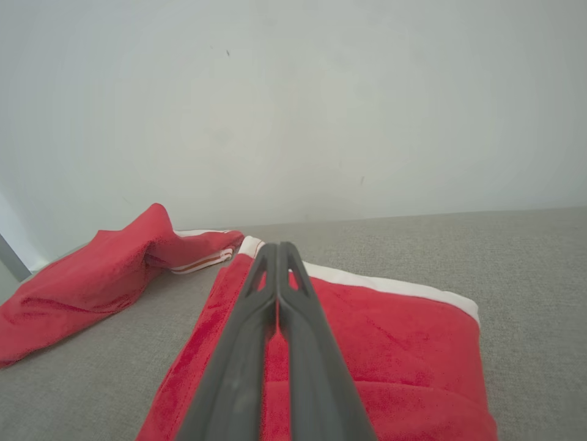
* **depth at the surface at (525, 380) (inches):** 6
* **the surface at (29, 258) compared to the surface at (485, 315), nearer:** surface at (485, 315)
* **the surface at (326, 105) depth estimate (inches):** 19
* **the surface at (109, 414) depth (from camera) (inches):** 8
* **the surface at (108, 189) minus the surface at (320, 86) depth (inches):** 10
